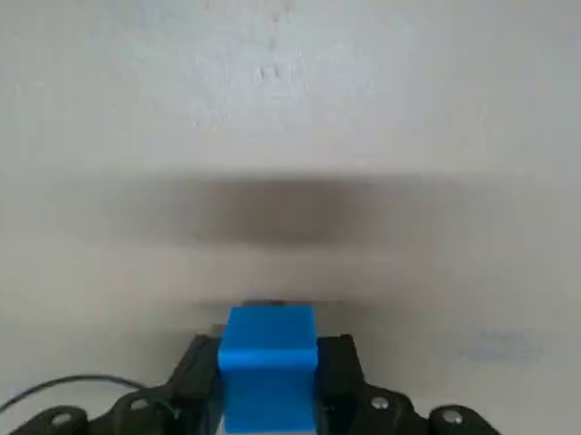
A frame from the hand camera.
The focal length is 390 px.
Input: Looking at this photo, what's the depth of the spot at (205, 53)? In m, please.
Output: around 0.154 metres
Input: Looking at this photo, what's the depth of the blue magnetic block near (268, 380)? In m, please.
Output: around 0.122 metres
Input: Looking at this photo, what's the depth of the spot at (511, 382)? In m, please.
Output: around 0.182 metres
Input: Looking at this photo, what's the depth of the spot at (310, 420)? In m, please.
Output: around 0.127 metres
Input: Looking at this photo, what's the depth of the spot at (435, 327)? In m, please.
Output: around 0.177 metres
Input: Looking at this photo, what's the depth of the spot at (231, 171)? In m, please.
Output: around 0.164 metres
